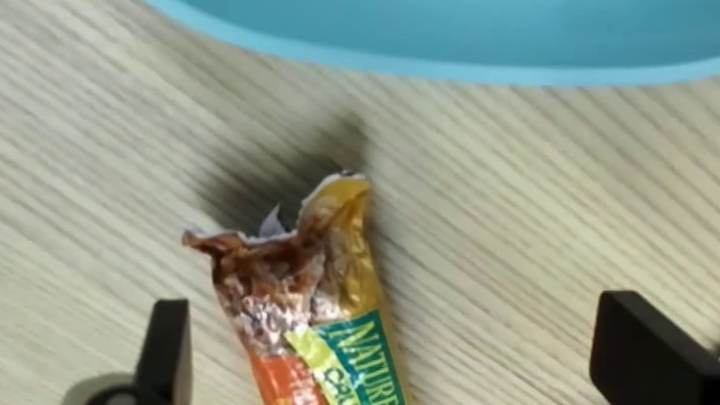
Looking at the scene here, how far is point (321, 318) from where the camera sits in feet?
0.614

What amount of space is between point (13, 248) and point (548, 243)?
148 mm

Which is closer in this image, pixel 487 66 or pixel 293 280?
pixel 487 66

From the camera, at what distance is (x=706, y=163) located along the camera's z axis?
204mm

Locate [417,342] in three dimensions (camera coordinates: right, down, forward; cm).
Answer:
(1.7, 4.2, 22.6)

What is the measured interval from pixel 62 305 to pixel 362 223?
0.095 metres

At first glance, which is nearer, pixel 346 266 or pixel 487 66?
pixel 487 66

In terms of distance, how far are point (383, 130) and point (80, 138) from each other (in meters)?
0.078

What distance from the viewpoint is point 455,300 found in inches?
8.64

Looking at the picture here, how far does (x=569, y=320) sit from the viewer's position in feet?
0.739

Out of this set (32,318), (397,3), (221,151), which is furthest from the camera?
(32,318)

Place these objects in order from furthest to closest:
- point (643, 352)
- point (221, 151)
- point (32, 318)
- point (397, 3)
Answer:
point (32, 318)
point (221, 151)
point (397, 3)
point (643, 352)

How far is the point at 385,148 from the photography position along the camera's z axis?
19.5cm

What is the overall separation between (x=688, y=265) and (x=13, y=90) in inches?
7.28

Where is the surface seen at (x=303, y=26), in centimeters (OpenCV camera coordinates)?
(-1.2, -3.5, 15.3)

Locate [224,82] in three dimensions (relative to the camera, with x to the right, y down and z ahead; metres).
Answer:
(-0.034, -0.030, 0.183)

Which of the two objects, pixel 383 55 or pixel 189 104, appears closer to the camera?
pixel 383 55

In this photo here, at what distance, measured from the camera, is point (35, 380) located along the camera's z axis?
22.3 centimetres

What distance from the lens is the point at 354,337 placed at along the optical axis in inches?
7.51

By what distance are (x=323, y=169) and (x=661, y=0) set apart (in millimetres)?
83

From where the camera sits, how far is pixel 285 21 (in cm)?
15.2

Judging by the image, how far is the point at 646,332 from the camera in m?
0.144

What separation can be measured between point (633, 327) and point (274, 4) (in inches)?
3.72
